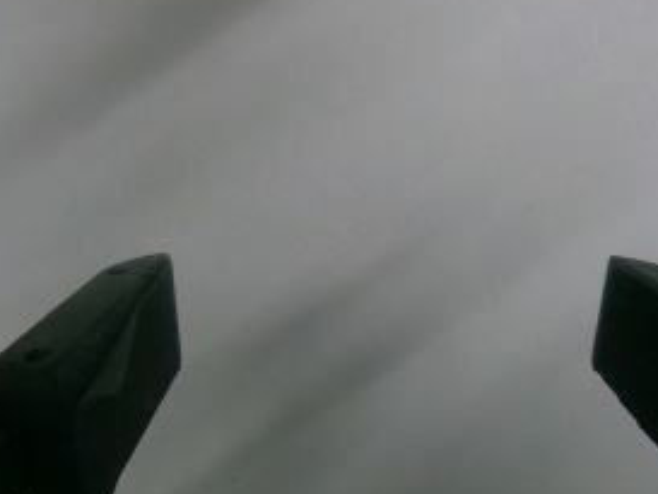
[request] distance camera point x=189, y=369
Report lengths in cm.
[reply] I'd say 13.3cm.
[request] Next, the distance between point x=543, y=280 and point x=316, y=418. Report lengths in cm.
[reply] It's about 6.9cm.
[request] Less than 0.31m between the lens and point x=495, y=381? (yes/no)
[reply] Yes
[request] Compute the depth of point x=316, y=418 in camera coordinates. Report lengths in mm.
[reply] Its depth is about 135mm.
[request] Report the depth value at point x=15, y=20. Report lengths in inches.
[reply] Somewhere near 5.2in.
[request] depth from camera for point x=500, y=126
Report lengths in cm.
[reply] 13.5cm or so.
